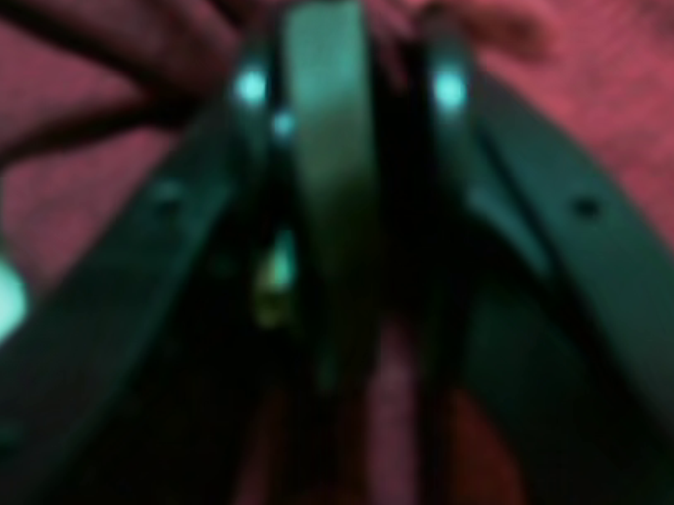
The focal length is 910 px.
Input: Which is further into the scene, the spot at (27, 163) or the spot at (53, 409)?
Output: the spot at (27, 163)
Input: How much distance separates the camera from the spot at (567, 194)?
Output: 8.4 cm
Input: What's the camera's distance to the spot at (633, 456)?
Output: 6.5 cm
Input: Where along the depth axis is the spot at (75, 144), counting from the camera?
Output: 13.6 cm
Input: In this picture, how far from the camera is the spot at (96, 151)?
Output: 13.5 cm
Input: How far from the camera would you say the spot at (636, 65) is?
Output: 14.9 cm
Input: How far does the spot at (96, 151) sit from the spot at (27, 163)?
Output: 1.1 cm
